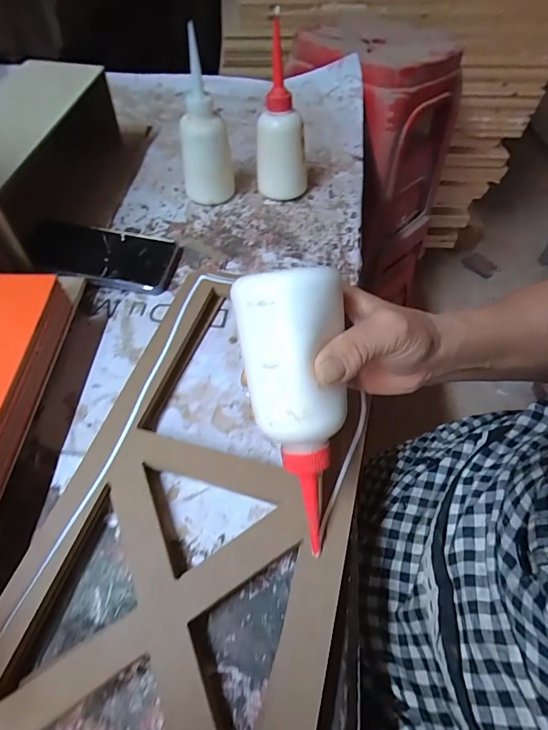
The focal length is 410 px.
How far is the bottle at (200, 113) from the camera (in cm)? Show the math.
Opposite edges: (191, 20), (211, 206)
Physical span ≈ 21.7 cm
Span in pixels = sqrt((211 - 191)^2 + (206 - 20)^2) = 187 px
Distance = focal length * physical span / span in pixels = 410 * 21.7 / 187 = 47.6 cm
